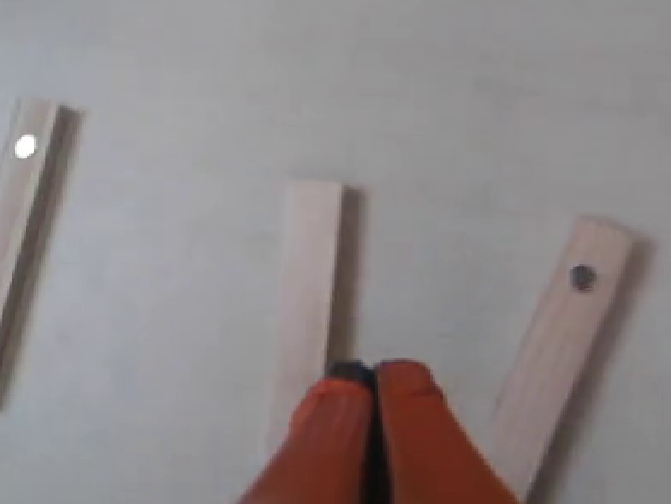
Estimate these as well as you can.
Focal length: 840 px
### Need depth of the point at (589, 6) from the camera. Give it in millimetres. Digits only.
265

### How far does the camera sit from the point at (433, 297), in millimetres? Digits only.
264

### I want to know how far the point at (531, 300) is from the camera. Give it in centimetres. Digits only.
25.5

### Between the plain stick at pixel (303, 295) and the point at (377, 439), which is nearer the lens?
point at (377, 439)

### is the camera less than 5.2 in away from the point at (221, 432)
nope

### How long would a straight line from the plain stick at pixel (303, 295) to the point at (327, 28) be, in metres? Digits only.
0.093

